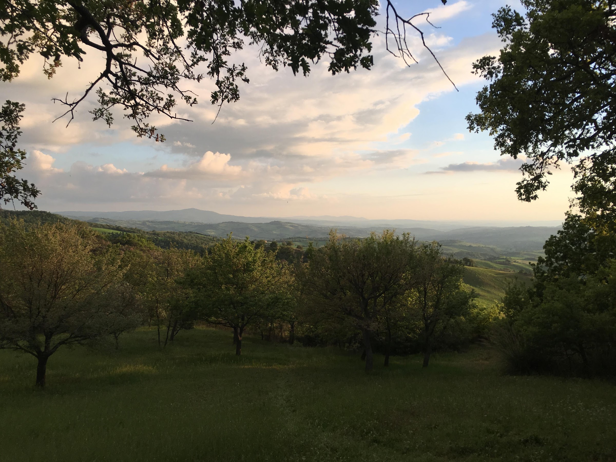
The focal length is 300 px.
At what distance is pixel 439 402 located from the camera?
540 inches

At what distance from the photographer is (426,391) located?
16359 mm

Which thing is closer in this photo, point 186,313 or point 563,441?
point 563,441

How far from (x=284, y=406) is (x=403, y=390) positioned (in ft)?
22.9

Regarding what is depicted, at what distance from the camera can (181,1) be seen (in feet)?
15.5

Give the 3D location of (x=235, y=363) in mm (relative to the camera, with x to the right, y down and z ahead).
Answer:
(-6759, 12401, 27688)

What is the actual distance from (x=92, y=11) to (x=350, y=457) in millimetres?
12653

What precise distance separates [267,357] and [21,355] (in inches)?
832

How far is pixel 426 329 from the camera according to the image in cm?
2609

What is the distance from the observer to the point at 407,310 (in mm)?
25156

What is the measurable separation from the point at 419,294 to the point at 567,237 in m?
12.8

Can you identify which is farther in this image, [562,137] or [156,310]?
[156,310]

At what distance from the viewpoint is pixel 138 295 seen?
106 feet

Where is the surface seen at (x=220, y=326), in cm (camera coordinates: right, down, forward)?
(-1578, 1722, 5359)

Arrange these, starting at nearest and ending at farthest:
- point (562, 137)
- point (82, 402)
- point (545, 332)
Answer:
point (562, 137) < point (82, 402) < point (545, 332)

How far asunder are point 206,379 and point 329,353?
16.7 m

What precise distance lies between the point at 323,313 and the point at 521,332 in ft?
46.8

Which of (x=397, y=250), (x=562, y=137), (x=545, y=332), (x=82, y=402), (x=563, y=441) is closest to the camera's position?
(x=563, y=441)

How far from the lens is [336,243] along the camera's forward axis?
26.5m

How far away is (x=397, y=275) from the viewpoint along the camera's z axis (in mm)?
24156

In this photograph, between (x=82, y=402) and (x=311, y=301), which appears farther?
(x=311, y=301)

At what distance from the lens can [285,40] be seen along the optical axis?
214 inches

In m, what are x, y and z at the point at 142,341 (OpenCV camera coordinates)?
(-20.96, 13.97, 37.50)
